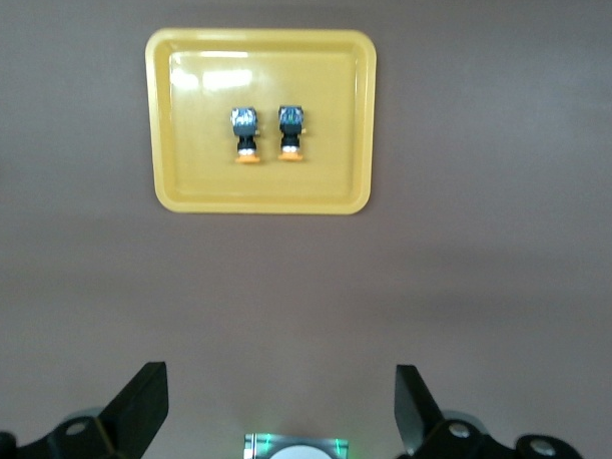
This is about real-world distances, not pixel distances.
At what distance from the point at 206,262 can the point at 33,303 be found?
31.9cm

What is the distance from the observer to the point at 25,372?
2.314 feet

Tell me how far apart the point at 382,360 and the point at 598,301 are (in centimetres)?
38.3

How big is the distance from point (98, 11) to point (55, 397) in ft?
2.193

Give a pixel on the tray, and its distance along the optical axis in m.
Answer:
[319, 181], 0.623 m

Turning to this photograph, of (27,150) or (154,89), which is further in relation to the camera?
(27,150)

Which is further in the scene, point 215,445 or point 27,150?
point 215,445

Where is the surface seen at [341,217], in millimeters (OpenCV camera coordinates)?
(57, -19, 631)

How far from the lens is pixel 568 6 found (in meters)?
0.557

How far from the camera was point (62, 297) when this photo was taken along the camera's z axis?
2.208 ft

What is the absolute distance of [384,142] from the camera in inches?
23.86

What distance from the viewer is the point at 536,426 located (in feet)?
2.306

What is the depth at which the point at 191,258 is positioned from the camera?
2.141ft

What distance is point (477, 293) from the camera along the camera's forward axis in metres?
0.652

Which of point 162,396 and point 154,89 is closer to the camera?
point 162,396

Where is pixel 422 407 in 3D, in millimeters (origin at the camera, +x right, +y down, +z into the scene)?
(35, 54, 116)

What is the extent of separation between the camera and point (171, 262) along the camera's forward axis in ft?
2.148

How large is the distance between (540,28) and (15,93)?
0.804 meters
